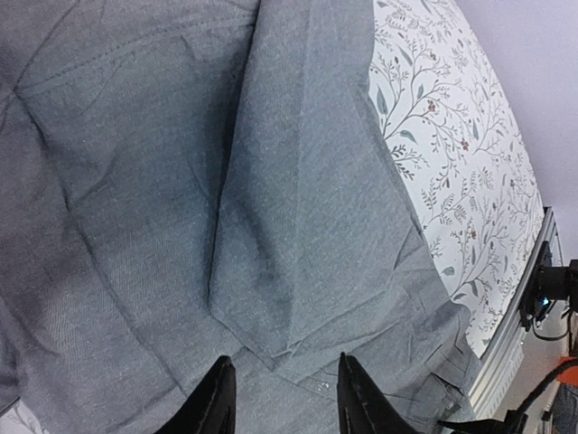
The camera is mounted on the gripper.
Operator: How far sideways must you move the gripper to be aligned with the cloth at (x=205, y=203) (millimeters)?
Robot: left by 53mm
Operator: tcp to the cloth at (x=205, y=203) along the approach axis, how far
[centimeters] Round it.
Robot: about 11cm
